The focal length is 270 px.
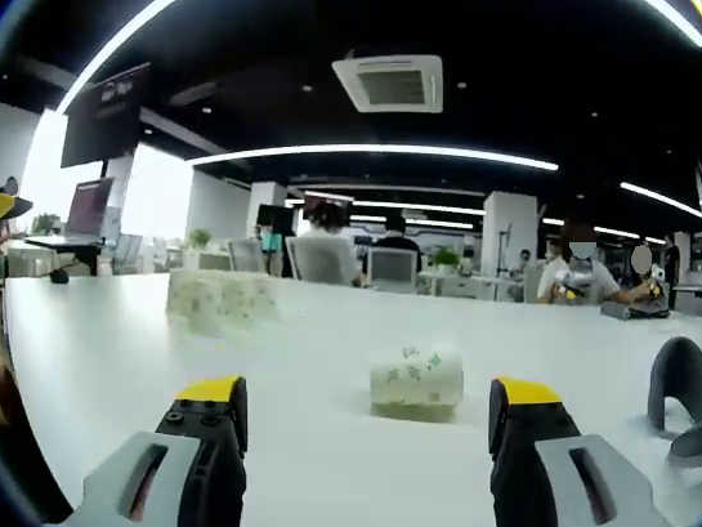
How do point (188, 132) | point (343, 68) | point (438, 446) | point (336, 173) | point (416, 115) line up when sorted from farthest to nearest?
point (336, 173)
point (188, 132)
point (416, 115)
point (343, 68)
point (438, 446)

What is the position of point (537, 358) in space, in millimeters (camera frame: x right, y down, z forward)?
(325, 170, 376)

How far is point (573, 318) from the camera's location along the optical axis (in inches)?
27.15

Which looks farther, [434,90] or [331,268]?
[434,90]

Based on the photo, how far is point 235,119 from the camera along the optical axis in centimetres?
370.2

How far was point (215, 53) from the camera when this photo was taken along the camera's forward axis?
212.3 centimetres

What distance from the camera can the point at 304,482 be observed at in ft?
0.46

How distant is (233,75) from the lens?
259.8 cm

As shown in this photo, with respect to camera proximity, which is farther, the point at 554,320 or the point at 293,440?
the point at 554,320

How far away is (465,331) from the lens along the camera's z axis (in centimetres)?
56.8

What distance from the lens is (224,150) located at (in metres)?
4.70

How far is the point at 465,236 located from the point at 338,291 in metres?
4.29

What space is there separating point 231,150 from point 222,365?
553.1 cm

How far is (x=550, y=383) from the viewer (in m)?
0.28

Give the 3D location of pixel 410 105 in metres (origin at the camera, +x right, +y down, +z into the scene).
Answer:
(0.612, -1.683, 2.501)

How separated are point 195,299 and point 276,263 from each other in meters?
3.93

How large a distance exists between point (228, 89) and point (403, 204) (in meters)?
3.65

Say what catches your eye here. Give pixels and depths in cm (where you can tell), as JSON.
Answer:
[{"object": "tipped cup", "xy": [416, 380], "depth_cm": 23.1}, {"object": "white table", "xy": [104, 358]}]
